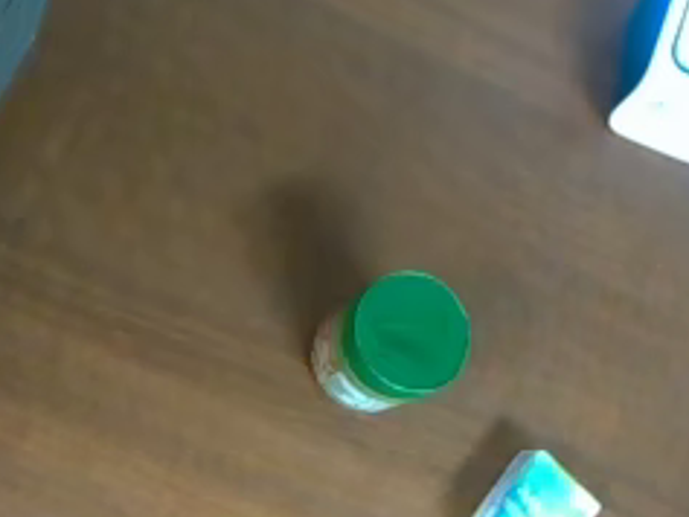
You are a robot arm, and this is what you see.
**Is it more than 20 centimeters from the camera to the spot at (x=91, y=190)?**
yes

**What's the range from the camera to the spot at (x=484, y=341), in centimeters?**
61.1 centimeters

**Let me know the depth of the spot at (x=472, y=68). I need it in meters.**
0.669 meters

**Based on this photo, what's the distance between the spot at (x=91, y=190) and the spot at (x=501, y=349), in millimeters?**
276 millimeters

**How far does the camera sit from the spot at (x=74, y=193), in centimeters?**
55.5 centimeters

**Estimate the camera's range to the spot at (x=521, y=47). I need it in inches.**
27.1 inches

